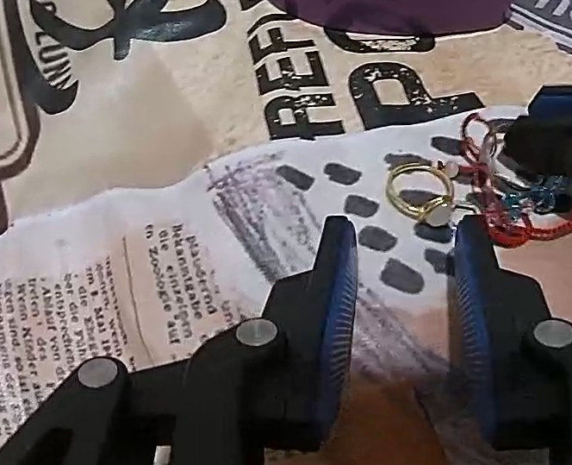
### The point at (184, 103) is how far from the camera?
17.5 centimeters

### Please report how much more distance separates the camera from the point at (405, 1) than from the point at (357, 397).
4.9 centimeters

### Compute the depth of the point at (269, 342) in camera coordinates.
8.5 centimeters

